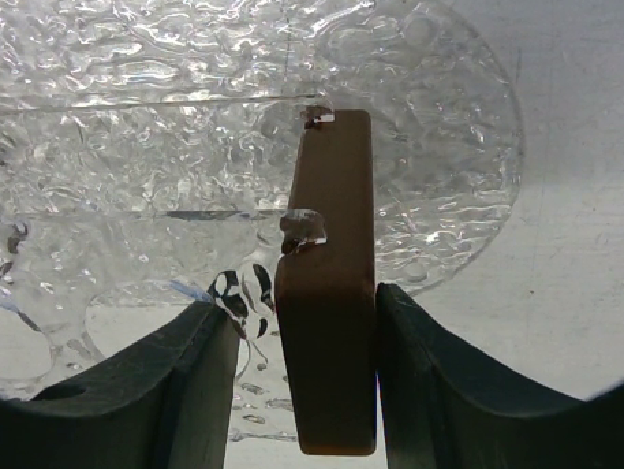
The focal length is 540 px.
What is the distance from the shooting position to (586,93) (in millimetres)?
158

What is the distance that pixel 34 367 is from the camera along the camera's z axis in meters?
0.247

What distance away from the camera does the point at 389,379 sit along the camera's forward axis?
4.21 inches

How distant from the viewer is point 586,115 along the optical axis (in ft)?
0.530

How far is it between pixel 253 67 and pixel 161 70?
0.093 ft

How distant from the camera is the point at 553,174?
0.568ft

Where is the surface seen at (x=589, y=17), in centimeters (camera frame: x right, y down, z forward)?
(7.7, -6.0, 14.6)

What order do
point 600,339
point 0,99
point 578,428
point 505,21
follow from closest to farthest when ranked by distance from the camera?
point 578,428, point 505,21, point 0,99, point 600,339

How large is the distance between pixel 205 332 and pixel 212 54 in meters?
0.093

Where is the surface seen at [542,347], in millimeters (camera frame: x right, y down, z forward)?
(93, 45, 215)

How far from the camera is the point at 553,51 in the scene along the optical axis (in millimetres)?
152

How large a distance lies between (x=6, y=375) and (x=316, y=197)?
8.11 inches

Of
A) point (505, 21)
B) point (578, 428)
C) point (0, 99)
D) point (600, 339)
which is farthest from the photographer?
point (600, 339)

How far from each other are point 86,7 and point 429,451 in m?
0.150

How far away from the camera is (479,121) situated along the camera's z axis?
16.5 centimetres

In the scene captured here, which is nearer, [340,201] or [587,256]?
[340,201]

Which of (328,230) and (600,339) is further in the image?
(600,339)

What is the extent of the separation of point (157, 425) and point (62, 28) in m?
0.137

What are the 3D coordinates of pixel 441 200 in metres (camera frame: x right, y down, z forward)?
(0.044, -0.012, 0.181)

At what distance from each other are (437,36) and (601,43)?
46 mm

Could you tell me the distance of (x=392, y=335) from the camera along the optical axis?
0.352 ft

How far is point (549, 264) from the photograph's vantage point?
0.193m
